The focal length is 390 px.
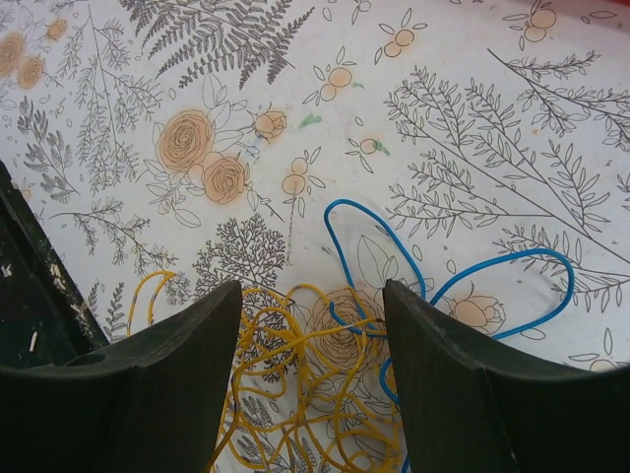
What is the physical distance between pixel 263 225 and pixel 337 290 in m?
0.052

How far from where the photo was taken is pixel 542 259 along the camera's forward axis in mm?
153

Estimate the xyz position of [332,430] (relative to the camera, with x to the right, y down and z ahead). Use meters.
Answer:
(0.007, 0.083, 0.169)

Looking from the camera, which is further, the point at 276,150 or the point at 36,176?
the point at 36,176

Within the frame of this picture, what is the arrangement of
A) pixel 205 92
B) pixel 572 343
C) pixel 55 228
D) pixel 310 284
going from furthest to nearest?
pixel 55 228, pixel 205 92, pixel 310 284, pixel 572 343

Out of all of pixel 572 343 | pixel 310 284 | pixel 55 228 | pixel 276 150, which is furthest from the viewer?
pixel 55 228

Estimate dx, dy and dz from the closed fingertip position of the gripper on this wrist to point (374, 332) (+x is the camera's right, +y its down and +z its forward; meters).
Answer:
(0.027, 0.021, 0.021)

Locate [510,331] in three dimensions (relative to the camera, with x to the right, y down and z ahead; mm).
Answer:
(77, 36, 152)

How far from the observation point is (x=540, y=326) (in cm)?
14.9

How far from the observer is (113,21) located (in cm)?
27.4

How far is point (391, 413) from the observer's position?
162 mm

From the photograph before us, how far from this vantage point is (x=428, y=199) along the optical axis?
173 mm

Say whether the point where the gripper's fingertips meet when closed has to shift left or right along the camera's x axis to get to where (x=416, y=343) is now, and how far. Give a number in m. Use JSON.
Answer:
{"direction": "right", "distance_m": 0.028}

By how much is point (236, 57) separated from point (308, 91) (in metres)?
0.056

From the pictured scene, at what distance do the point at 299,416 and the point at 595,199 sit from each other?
0.153 metres

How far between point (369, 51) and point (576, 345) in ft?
0.533

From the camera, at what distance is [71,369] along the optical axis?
2.65 inches

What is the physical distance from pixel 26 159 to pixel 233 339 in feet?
0.827

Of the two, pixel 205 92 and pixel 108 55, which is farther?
pixel 108 55

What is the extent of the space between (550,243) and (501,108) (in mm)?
63

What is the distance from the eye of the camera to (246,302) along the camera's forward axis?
0.640ft

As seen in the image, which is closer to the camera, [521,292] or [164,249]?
[521,292]

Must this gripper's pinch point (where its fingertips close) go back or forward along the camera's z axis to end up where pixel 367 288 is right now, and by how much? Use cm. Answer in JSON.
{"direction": "forward", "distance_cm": 2.6}

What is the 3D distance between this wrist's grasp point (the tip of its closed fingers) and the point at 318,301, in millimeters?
34

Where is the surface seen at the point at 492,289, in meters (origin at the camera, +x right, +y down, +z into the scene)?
(0.072, 0.020, 0.157)

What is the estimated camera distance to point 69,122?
270 millimetres

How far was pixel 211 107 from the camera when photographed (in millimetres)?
227
